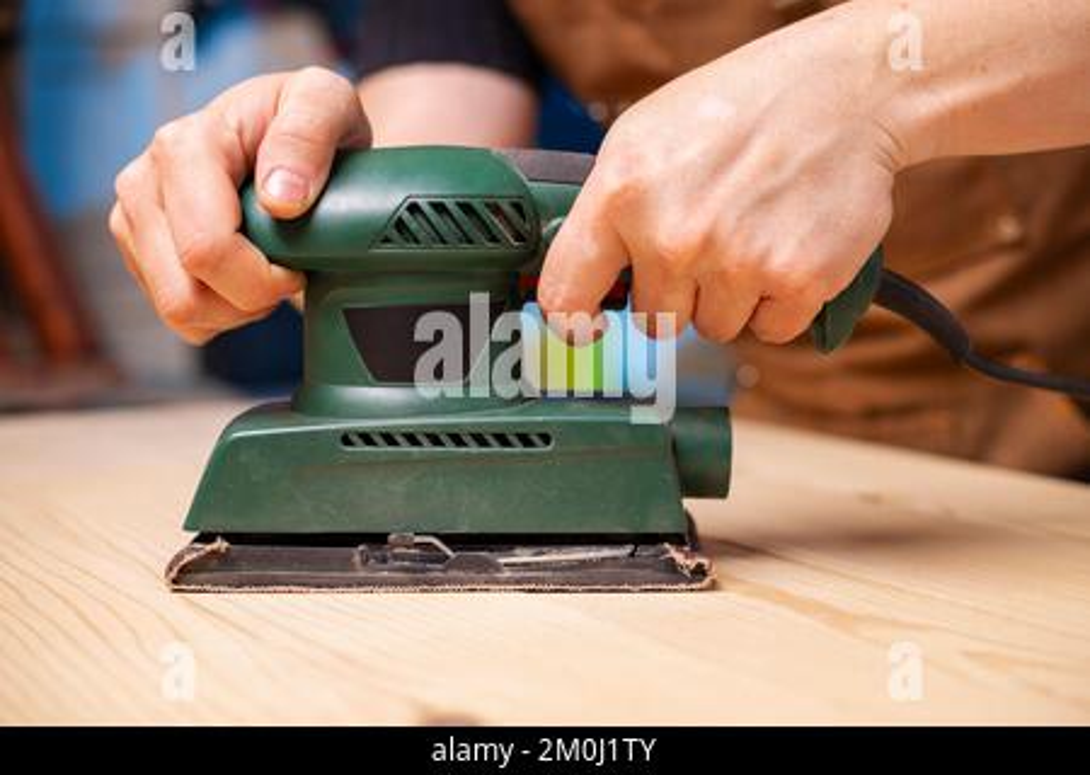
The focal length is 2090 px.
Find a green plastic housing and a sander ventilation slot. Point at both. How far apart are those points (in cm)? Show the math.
Green plastic housing: pixel (444, 439), depth ~ 71.1 cm
Sander ventilation slot: pixel (446, 439), depth ~ 71.1 cm
Gap in the image plane ~ 0.1 cm
Depth gap = 71.1 - 71.1 = 0.0 cm
Straight-line distance = sqrt(gap in the image plane**2 + depth gap**2) = sqrt(0.1**2 + 0.0**2) = 0.1 cm
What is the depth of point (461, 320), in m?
0.720
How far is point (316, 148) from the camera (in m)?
0.709
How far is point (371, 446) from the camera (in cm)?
71.1
